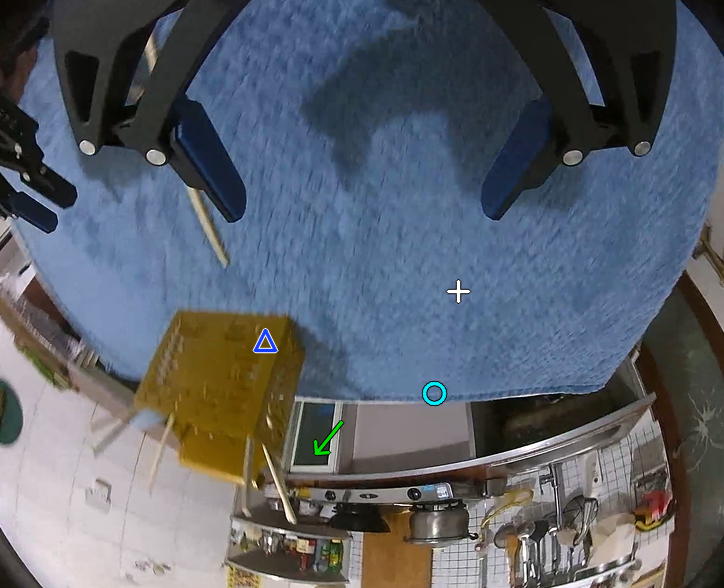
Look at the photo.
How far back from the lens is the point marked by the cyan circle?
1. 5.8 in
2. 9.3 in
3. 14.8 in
3.
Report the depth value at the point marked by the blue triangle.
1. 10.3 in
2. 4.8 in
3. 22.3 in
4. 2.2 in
1.
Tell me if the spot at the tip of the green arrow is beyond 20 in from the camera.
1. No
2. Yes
2.
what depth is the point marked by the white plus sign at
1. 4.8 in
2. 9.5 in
2.
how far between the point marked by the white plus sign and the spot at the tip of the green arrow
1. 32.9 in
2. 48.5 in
2.
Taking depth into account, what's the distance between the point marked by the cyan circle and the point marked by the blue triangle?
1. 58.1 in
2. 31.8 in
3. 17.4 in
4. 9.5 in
4.
